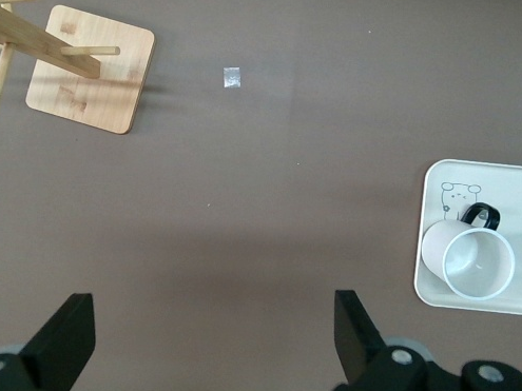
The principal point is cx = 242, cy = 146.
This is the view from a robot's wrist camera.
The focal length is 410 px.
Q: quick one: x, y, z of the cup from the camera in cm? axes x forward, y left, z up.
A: (59.4, -32.7, -15.6)
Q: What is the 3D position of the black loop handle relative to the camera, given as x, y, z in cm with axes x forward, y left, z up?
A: (55.3, -34.3, -9.4)
